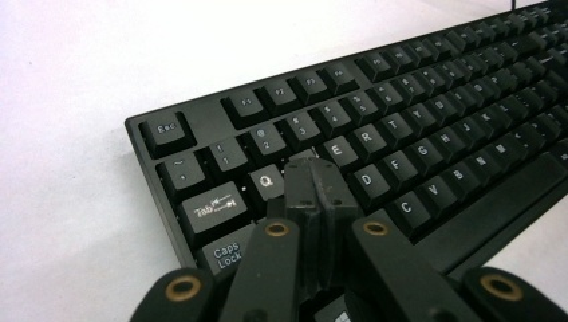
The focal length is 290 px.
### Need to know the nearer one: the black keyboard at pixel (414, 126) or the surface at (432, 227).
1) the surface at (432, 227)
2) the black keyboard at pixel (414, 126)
1)

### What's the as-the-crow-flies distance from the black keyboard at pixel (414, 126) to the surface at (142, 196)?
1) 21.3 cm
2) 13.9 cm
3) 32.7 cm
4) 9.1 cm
2)

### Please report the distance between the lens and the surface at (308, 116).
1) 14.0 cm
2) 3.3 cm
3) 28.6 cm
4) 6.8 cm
1)

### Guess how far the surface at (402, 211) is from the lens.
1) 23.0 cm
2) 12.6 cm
2)

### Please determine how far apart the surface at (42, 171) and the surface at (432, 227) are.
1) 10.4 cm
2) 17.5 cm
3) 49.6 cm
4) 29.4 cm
2)

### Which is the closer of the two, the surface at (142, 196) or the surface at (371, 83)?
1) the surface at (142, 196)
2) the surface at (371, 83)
1)

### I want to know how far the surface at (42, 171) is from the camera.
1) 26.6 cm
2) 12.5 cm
2)

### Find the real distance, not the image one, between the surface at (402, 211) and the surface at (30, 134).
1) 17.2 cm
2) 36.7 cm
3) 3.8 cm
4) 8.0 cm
1)

